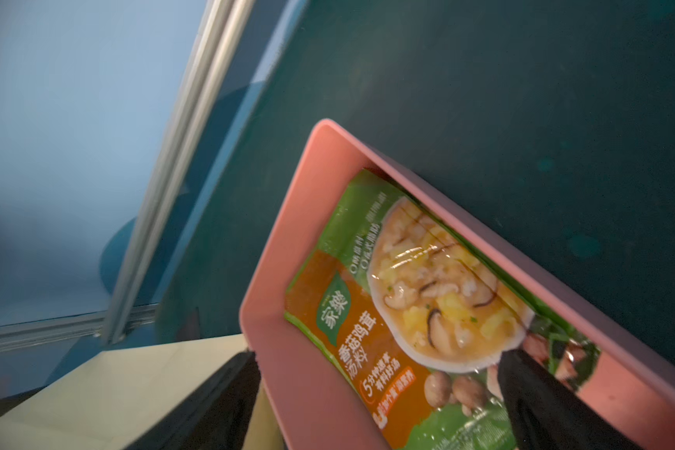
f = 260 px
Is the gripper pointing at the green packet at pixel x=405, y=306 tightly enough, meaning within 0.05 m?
Yes
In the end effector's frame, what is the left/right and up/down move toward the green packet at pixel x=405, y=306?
To center the green packet at pixel x=405, y=306 on the tool axis, the gripper moves 0.015 m to the right and 0.022 m down.
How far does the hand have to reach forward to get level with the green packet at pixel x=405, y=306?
The green packet at pixel x=405, y=306 lies ahead of the gripper tips, along the gripper axis, by 0.059 m.
